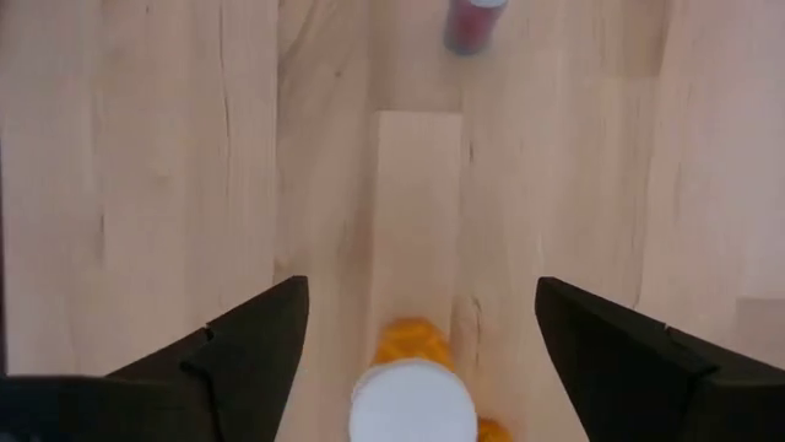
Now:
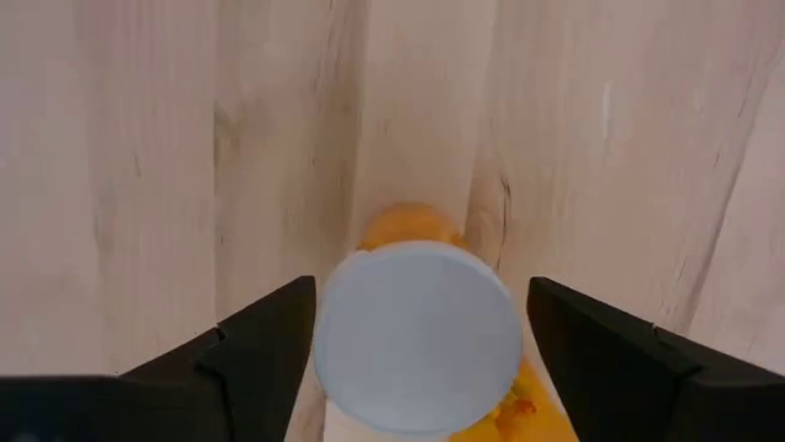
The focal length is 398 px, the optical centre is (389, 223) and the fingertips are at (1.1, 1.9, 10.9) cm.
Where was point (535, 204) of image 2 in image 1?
[499, 315]
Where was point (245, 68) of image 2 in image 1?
[293, 231]
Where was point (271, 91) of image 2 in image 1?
[310, 246]
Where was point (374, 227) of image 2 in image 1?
[383, 337]
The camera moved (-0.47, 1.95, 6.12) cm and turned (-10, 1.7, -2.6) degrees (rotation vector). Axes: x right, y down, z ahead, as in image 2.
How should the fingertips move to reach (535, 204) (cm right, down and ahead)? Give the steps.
Match in image 1: (499, 315)
Lens distortion: small
Without the rotation = (499, 315) rotated by (10, -1.7, 2.6) degrees = (481, 248)
Shift in x = 481 − 535 = -54 px
Pixels from centre = 481 − 389 = 92 px
Depth = (focal length × move right − pixels from centre × move ahead) ÷ shift = (398 × (-0.47) − 92 × 6.12) ÷ (-54) = (-187.06 − 563.04) ÷ (-54) = -750.1 ÷ (-54) = 13.9 cm
Right of the camera = (x − centre x) × depth ÷ focal length = (535 − 389) × 13.9 ÷ 398 = 5.1 cm
Down from the camera = (y − centre y) × depth ÷ focal length = (204 − 223) × 13.9 ÷ 398 = -0.7 cm
From the fingertips = (right, down, depth) − fingertips = (5.1, -0.7, 13.9) − (1.1, 1.9, 10.9) = (4.0, -2.6, 3.0) cm
Is that point where the fingertips would close? no
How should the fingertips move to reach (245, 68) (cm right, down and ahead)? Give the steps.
Match in image 1: (293, 231)
Lens distortion: small
Without the rotation = (293, 231) rotated by (10, -1.7, 2.6) degrees = (280, 156)
Shift in y = 156 − 68 = 88 px
Pixels from centre = 156 − 223 = -67 px
Depth = (focal length × move down − pixels from centre × move ahead) ÷ shift = (398 × 1.95 − (-67) × 6.12) ÷ 88 = (776.1 − (-410.04)) ÷ 88 = 1186.14 ÷ 88 = 13.5 cm
Right of the camera = (x − centre x) × depth ÷ focal length = (245 − 389) × 13.5 ÷ 398 = -4.9 cm
Down from the camera = (y − centre y) × depth ÷ focal length = (68 − 223) × 13.5 ÷ 398 = -5.3 cm
From the fingertips = (right, down, depth) − fingertips = (-4.9, -5.3, 13.5) − (1.1, 1.9, 10.9) = (-6.0, -7.2, 2.6) cm
Is that point where the fingertips would close? no
